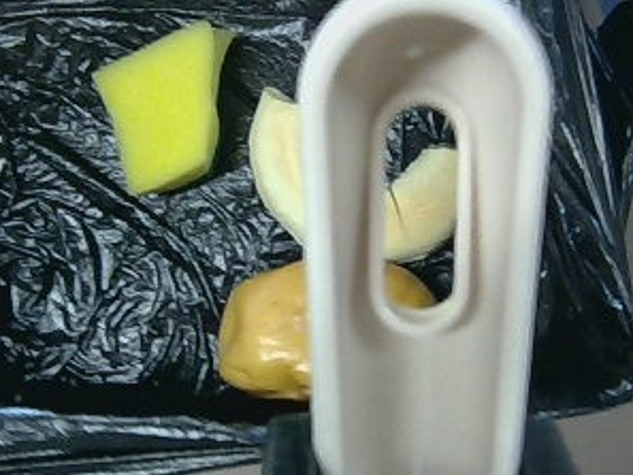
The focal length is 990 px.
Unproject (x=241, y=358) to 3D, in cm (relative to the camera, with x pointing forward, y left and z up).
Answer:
(38.0, 2.9, -4.7)

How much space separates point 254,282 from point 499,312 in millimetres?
260

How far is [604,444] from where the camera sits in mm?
412

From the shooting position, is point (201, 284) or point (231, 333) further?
point (201, 284)

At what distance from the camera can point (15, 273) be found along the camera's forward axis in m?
0.450

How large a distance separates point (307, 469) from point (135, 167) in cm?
32.7

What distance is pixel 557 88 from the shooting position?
342 mm

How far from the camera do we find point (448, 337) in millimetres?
139

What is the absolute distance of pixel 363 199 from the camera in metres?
0.134

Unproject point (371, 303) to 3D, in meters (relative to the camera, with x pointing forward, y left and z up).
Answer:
(0.140, -0.008, -0.009)

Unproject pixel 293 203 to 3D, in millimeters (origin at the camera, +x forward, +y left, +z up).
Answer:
(403, 9, 14)

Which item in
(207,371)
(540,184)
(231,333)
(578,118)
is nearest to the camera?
(540,184)

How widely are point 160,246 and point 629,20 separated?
22.5 centimetres

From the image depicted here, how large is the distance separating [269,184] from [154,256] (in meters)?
0.072

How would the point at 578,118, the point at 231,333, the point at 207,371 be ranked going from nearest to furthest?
1. the point at 578,118
2. the point at 231,333
3. the point at 207,371

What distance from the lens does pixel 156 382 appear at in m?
0.438

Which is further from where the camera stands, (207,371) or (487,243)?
(207,371)

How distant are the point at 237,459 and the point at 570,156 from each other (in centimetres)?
16.0

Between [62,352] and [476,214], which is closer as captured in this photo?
[476,214]

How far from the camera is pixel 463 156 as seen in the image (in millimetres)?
135

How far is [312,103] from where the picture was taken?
0.402ft

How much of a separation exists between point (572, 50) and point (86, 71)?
22.3 cm

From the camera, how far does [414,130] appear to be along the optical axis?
0.414 metres
